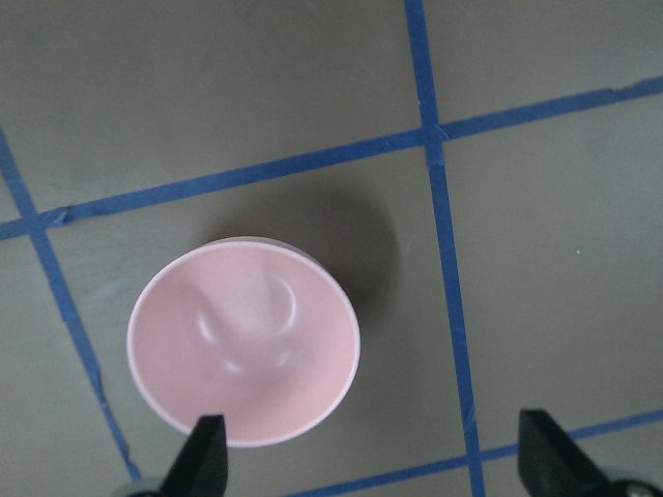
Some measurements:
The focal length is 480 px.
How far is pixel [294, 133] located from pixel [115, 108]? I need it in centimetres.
9.6 centimeters.
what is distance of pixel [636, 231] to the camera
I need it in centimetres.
29.9 centimeters.
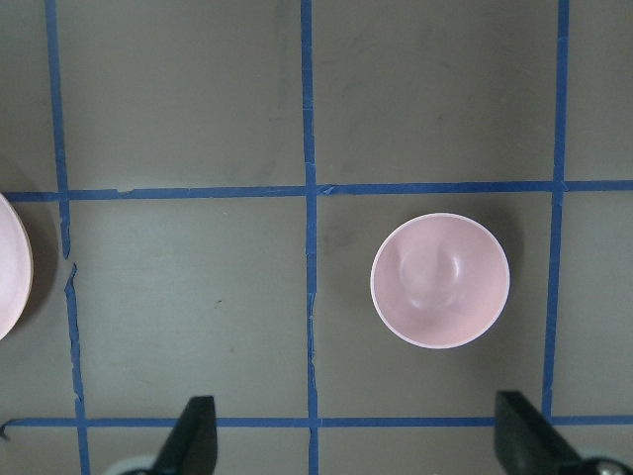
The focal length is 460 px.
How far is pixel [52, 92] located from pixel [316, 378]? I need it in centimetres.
37.6 centimeters.
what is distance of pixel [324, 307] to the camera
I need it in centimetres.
45.4 centimeters.
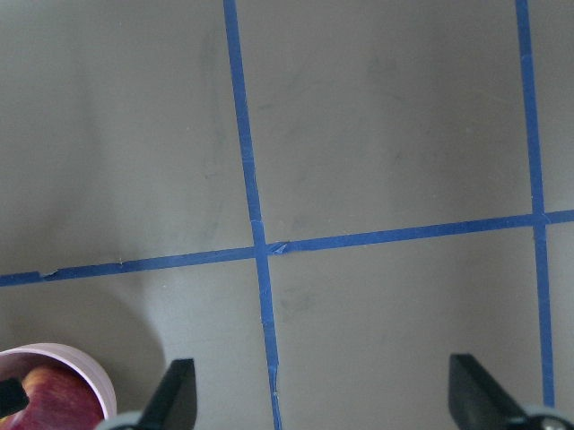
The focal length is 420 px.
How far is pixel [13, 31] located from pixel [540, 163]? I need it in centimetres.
44.1 centimeters.
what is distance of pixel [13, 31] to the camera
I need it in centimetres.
33.1 centimeters.
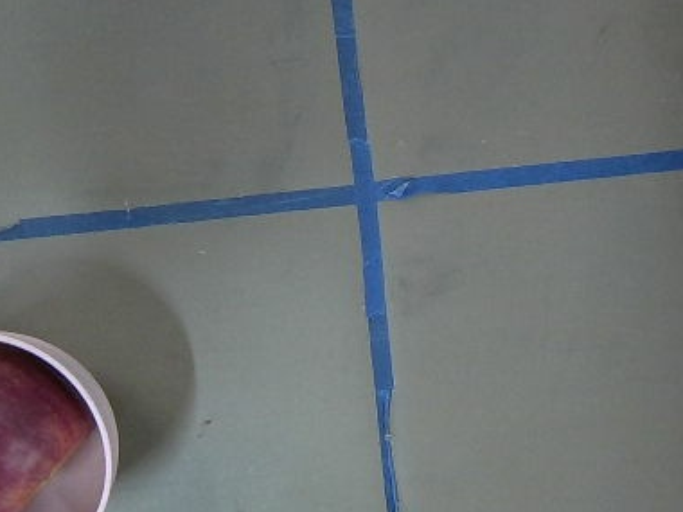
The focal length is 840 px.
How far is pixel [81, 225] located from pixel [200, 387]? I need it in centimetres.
9.9 centimeters.
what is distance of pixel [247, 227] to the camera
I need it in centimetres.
41.6 centimeters.
